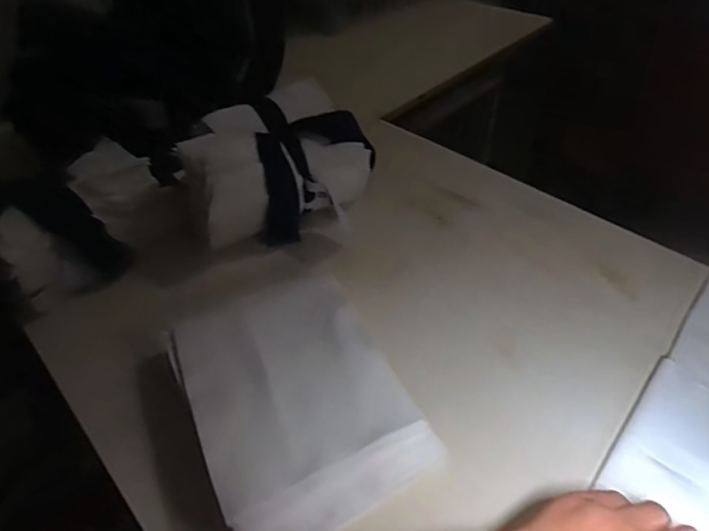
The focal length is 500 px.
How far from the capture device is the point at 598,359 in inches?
17.07

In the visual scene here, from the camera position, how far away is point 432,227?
58.6 cm

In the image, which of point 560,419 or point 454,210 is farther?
point 454,210

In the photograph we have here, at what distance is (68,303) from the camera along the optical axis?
0.50 m

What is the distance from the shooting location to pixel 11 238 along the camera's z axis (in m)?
0.46

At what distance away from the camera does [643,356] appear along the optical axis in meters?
0.43

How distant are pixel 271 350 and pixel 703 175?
191.7 cm

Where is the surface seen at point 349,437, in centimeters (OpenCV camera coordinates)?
(-0.4, 12.1, 35.6)

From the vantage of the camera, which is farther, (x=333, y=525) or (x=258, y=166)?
(x=258, y=166)

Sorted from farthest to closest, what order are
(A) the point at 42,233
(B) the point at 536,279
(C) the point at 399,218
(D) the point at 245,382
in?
(C) the point at 399,218 → (B) the point at 536,279 → (A) the point at 42,233 → (D) the point at 245,382

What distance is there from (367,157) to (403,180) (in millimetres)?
93

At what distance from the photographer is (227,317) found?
0.44 m

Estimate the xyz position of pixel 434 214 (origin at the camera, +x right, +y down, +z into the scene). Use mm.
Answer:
(96, -61, 601)

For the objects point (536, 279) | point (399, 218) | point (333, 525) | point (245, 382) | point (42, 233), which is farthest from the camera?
point (399, 218)

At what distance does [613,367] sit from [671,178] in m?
1.77

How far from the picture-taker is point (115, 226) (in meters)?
0.53

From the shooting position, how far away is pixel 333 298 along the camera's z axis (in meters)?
0.45

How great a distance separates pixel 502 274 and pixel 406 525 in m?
0.28

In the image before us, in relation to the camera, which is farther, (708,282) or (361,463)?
(708,282)

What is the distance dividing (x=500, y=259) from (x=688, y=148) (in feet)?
5.42

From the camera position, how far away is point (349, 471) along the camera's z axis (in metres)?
0.35

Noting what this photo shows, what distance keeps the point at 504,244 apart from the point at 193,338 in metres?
0.35

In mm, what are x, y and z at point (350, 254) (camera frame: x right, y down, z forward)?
(-4, -12, 546)
